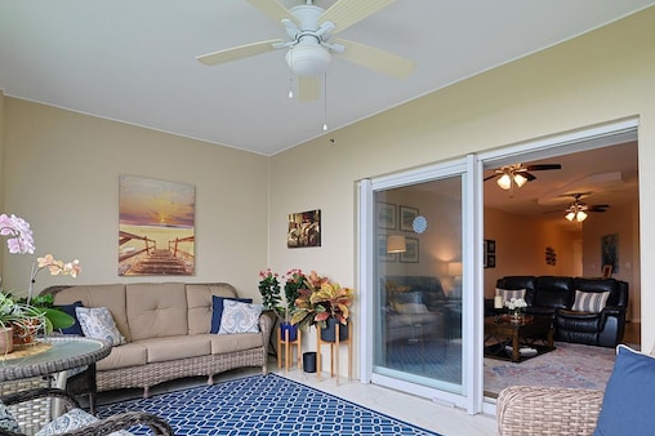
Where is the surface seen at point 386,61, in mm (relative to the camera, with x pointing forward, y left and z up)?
(2352, -334, 874)

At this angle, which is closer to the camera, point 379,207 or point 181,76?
point 181,76

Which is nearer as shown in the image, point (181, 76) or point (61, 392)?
point (61, 392)

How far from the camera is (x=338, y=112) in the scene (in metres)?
4.18

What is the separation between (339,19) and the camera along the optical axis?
2.02m

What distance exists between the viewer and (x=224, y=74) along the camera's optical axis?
3387 millimetres

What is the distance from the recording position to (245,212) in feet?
17.8

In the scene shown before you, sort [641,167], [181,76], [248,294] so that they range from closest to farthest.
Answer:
[641,167], [181,76], [248,294]

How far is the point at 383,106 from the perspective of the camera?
400 centimetres

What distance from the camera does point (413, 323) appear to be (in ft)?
12.7

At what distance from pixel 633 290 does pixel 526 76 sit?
22.5 feet

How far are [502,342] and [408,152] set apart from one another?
3.35 m

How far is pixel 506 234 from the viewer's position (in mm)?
8672

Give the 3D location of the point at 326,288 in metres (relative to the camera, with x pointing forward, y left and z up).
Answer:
(4.14, 0.00, -0.71)

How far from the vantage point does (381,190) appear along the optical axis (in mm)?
4252

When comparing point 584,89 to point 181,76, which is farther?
point 181,76

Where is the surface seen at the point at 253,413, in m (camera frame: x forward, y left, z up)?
(3.23, 0.58, -1.53)

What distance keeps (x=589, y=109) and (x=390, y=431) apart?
255 centimetres

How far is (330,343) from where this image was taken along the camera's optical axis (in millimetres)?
4287

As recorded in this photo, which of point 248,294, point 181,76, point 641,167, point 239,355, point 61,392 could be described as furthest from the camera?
point 248,294

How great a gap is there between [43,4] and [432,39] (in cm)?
236

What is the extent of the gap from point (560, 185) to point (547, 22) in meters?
4.20

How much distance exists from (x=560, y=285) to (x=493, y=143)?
472 centimetres
